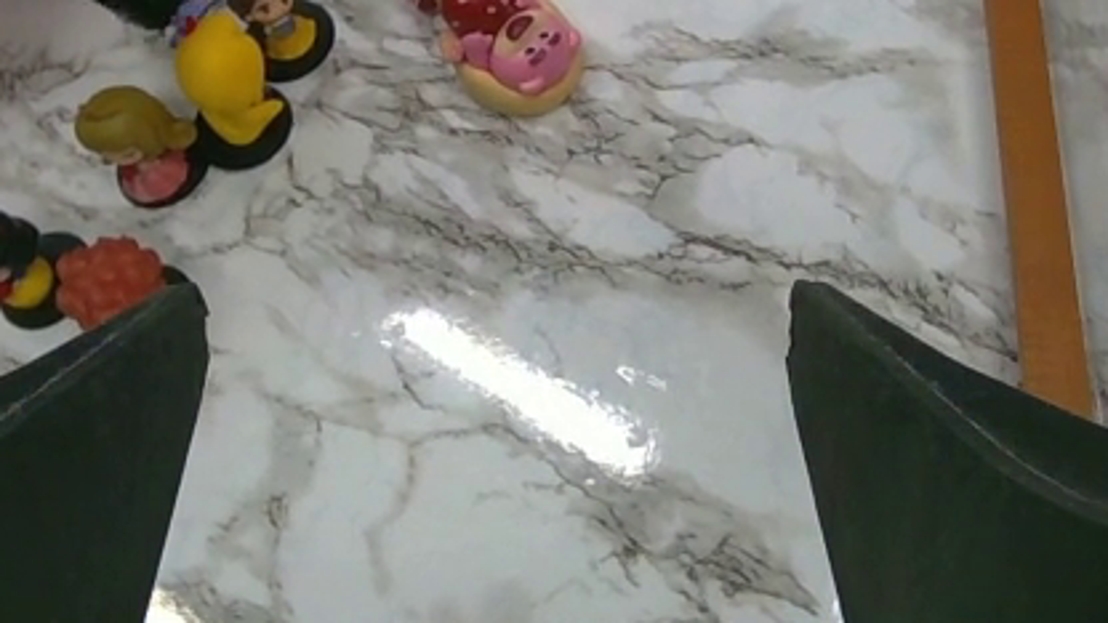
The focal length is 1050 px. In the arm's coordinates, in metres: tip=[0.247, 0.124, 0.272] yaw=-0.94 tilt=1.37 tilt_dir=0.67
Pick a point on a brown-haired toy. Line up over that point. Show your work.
Brown-haired toy: at (294, 30)
Spot straight below the gripper: (640, 562)
Offset right in the picture ≈ -0.144 m
Offset up in the picture ≈ 0.233 m
Picture right, in the arm's axes = (cos(yaw), sin(yaw)) = (cos(-0.94), sin(-0.94)) = (0.590, -0.808)
Picture up, in the arm's axes = (-sin(yaw), cos(yaw)) = (0.808, 0.590)
Move = offset right × picture right + offset up × picture up = -0.144 × (0.590, -0.808) + 0.233 × (0.808, 0.590) = (0.103, 0.254) m
Target = tip + move = (0.247, 0.124) + (0.103, 0.254) = (0.350, 0.378) m
Distance to move = √(0.103² + 0.254²) = 0.274 m
Lined up before moving (within 0.02 m)? 0.274 ≥ 0.02, so no
